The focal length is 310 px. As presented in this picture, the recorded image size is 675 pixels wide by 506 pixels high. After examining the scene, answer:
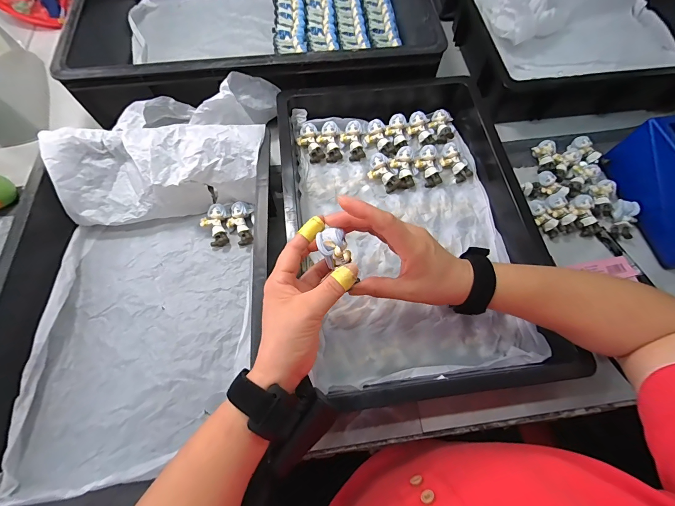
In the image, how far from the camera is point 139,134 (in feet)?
1.38

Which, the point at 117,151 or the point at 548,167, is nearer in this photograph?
the point at 117,151

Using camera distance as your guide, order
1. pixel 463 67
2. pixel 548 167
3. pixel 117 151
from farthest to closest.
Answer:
pixel 463 67 → pixel 548 167 → pixel 117 151

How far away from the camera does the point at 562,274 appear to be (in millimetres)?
282

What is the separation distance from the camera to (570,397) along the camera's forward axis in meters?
0.37

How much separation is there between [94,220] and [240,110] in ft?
0.85

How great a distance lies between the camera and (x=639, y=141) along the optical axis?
423 millimetres

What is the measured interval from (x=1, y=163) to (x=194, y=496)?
635 millimetres

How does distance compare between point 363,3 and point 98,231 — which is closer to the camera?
point 98,231

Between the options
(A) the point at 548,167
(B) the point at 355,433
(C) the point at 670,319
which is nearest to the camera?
(C) the point at 670,319

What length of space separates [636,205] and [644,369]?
0.896ft

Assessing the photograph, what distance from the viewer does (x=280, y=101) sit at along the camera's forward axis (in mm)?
459

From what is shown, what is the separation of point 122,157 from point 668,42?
2.936ft

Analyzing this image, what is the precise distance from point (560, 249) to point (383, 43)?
48.9 centimetres

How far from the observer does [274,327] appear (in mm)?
247

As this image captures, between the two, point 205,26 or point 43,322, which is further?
point 205,26

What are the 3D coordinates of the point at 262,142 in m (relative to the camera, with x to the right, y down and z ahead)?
(-0.100, -0.146, 0.411)

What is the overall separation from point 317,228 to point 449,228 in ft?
0.77

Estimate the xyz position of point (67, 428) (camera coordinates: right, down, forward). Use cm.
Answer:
(-32.1, 20.9, 36.9)

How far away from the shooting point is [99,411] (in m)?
0.38

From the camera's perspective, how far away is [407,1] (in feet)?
1.80

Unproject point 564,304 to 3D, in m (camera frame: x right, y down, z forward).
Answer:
(0.211, 0.048, 0.285)

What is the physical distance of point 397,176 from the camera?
469 mm
